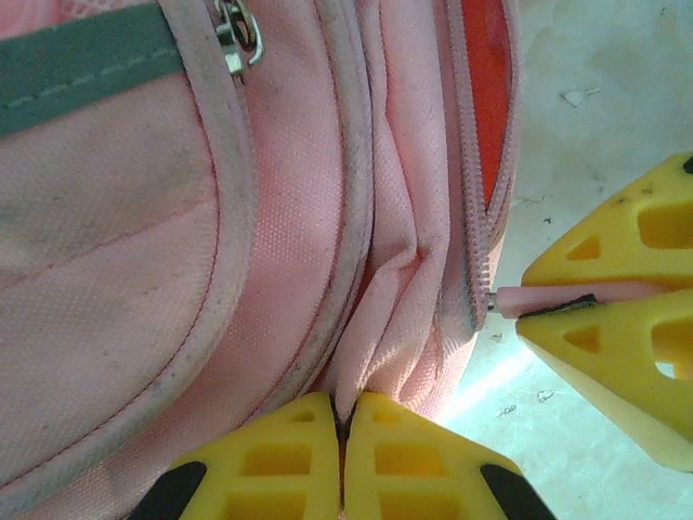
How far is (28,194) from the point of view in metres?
0.07

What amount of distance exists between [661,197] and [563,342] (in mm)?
31

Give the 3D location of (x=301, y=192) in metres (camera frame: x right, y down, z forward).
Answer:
(-0.008, -0.014, 0.087)

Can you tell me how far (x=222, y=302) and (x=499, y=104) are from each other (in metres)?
0.07

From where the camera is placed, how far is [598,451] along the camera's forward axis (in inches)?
7.00

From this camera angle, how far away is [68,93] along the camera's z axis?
0.251 ft

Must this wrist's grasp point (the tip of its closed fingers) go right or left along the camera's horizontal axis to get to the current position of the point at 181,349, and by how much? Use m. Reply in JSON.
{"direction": "left", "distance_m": 0.032}

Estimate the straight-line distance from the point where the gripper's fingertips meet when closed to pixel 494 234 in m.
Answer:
0.05

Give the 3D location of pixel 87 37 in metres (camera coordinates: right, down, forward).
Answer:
(-0.046, -0.041, 0.077)

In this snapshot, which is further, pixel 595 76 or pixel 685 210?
pixel 595 76

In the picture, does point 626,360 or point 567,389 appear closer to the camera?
point 626,360

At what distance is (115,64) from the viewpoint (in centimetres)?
7.8

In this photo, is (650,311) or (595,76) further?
(595,76)

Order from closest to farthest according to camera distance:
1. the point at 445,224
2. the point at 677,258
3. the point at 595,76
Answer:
the point at 677,258 → the point at 445,224 → the point at 595,76

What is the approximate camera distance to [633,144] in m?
0.18

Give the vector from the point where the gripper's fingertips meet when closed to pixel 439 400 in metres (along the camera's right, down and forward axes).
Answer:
(0.023, -0.002, 0.007)

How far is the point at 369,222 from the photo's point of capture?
9.1 cm

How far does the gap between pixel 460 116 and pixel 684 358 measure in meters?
0.06

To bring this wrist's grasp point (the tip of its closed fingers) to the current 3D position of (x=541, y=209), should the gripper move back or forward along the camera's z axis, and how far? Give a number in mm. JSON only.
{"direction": "forward", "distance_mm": 82}

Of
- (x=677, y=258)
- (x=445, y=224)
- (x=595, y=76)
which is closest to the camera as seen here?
(x=677, y=258)

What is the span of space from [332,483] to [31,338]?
6.2 cm

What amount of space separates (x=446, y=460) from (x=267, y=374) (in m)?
0.04

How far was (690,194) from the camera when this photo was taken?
7.3cm

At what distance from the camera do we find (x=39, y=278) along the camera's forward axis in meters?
0.08

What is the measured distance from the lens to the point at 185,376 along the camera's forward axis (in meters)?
0.08

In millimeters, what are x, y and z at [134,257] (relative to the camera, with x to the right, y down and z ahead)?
(-40, -1, 82)
